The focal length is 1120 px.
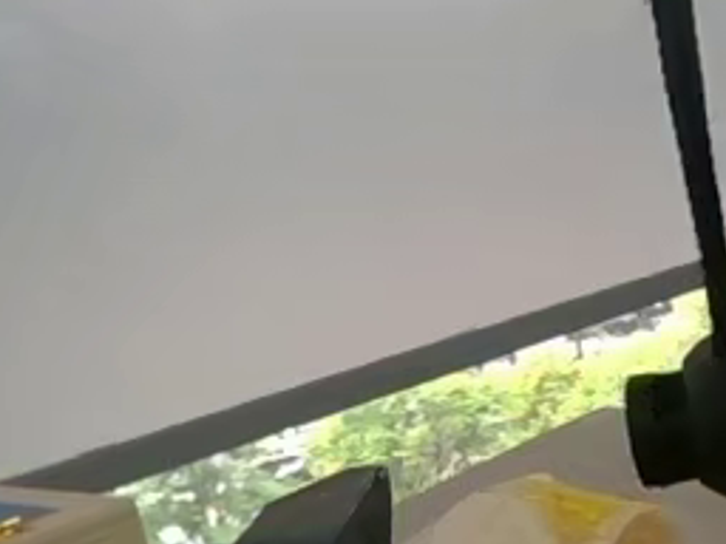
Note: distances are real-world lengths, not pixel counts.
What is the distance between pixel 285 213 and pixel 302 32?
133 mm

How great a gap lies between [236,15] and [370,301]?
229 millimetres

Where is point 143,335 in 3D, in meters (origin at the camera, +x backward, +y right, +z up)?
(-0.772, -0.146, -0.045)

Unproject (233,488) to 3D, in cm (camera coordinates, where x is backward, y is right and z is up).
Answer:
(-82.7, -9.4, -16.1)

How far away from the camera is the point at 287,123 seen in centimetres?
84.3

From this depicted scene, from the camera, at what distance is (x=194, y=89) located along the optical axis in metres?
0.803

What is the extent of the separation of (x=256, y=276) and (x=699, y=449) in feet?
2.407

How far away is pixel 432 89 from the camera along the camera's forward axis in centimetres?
91.4

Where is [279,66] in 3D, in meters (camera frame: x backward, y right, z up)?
(-0.840, -0.058, 0.146)

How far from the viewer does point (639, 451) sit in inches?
4.14

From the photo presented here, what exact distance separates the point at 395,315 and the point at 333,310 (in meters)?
0.058

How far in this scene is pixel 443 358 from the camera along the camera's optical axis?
0.915m

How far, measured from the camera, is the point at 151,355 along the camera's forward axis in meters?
0.775

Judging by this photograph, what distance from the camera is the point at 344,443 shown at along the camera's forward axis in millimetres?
890

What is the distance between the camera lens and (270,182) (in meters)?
0.834

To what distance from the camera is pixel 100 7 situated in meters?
0.769
